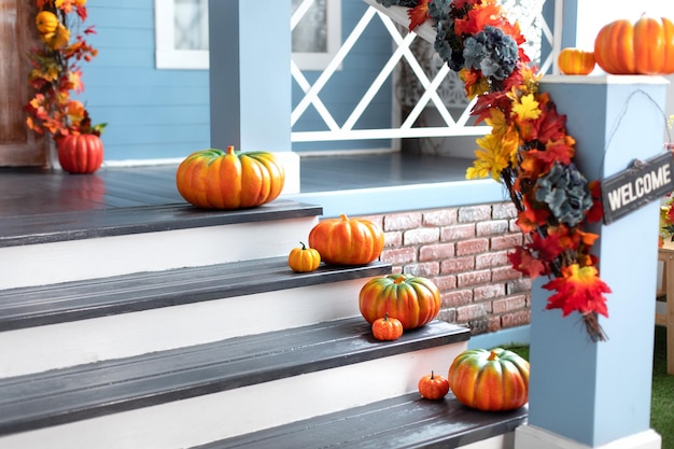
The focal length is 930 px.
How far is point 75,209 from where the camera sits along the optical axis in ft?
12.1

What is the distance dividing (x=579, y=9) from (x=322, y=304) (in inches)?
119

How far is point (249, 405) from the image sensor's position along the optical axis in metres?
2.86

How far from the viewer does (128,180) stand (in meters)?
4.85

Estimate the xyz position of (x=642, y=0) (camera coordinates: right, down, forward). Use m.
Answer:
(1.89, -1.39, 5.75)

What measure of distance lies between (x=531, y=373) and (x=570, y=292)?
0.43 metres

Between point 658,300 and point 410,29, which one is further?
point 658,300

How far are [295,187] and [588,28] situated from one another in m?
2.52

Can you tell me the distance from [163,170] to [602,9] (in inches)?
114

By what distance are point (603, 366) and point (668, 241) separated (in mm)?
2278

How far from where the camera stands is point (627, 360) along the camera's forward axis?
2.67 meters

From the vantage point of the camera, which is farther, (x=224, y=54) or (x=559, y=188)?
(x=224, y=54)

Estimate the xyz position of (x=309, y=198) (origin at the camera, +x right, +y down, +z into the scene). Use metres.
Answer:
(-0.12, -0.11, 4.07)

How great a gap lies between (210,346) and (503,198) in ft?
7.20

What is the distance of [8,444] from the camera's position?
7.95 ft

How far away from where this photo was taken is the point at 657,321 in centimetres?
472

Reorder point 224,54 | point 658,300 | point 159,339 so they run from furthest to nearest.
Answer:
1. point 658,300
2. point 224,54
3. point 159,339

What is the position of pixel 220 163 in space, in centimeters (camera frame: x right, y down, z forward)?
(-45, -24, 358)

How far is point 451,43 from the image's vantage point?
114 inches

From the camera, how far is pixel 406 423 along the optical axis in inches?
114

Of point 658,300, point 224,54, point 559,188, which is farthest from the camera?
point 658,300

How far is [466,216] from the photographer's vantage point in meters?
4.69

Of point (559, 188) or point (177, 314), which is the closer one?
point (559, 188)
